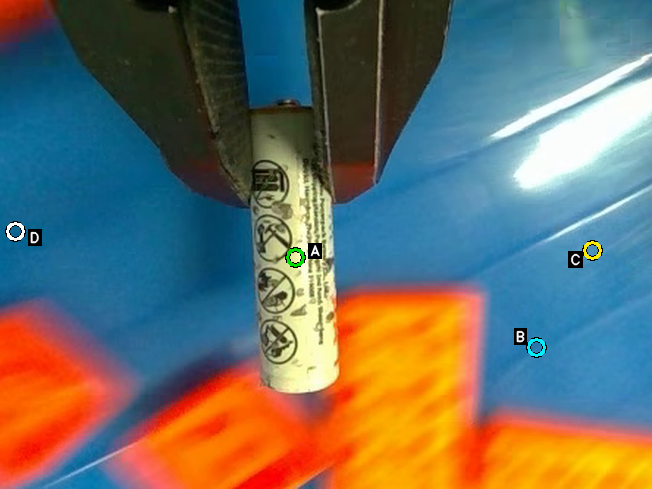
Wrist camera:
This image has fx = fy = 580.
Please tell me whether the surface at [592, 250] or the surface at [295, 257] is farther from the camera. the surface at [592, 250]
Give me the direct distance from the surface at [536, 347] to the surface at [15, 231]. 124 millimeters
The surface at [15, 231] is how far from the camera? 132 millimeters
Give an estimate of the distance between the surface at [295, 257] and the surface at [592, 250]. 81 millimeters
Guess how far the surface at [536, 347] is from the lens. 142 millimeters
